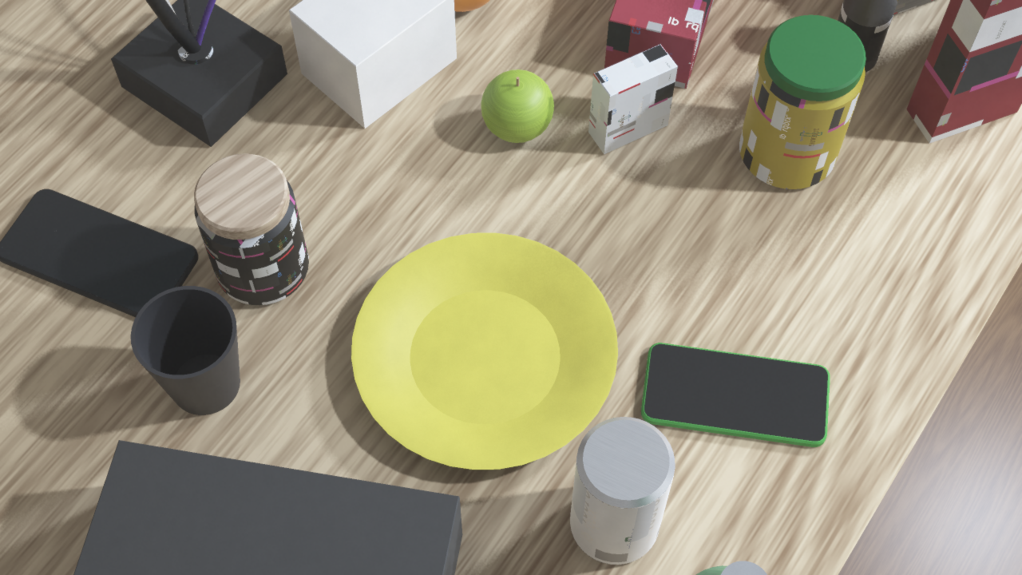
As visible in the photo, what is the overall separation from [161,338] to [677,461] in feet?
1.319

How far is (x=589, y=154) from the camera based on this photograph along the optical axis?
122.7 centimetres

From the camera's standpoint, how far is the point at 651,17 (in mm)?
1215

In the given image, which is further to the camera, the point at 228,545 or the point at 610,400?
the point at 610,400

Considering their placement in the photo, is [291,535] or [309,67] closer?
[291,535]

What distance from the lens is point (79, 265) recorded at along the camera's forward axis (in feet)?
3.810

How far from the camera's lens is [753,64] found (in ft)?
4.185

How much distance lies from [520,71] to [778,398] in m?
0.349

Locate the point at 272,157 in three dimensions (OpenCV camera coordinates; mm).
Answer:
(-204, -111, 1224)

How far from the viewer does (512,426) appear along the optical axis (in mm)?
1093

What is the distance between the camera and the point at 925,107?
1.218m

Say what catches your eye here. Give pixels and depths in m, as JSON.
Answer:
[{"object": "plate", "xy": [485, 350], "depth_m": 1.128}, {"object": "box", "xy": [631, 98], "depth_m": 1.175}]

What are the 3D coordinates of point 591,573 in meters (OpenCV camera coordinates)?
(0.059, 0.209, 1.043)

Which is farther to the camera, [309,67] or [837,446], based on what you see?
[309,67]

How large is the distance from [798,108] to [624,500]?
35.7cm

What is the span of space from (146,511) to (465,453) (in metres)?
0.236

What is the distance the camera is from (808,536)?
1.057 metres

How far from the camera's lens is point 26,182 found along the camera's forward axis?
1211 mm
